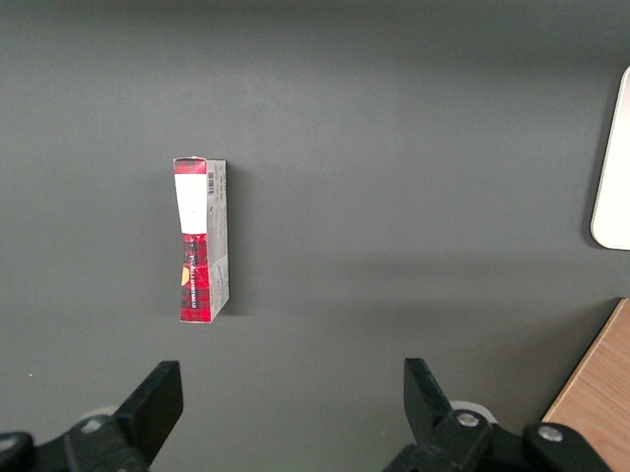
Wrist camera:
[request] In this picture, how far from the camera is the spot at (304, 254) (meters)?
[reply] The camera is 0.555 meters from the spot at (304, 254).
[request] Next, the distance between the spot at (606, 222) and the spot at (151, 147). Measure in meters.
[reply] Just about 0.646 meters.
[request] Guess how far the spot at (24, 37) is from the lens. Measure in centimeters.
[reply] 49.3 centimeters from the camera.
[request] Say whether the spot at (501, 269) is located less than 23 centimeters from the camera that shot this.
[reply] Nope
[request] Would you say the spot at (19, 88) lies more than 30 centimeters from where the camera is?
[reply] Yep
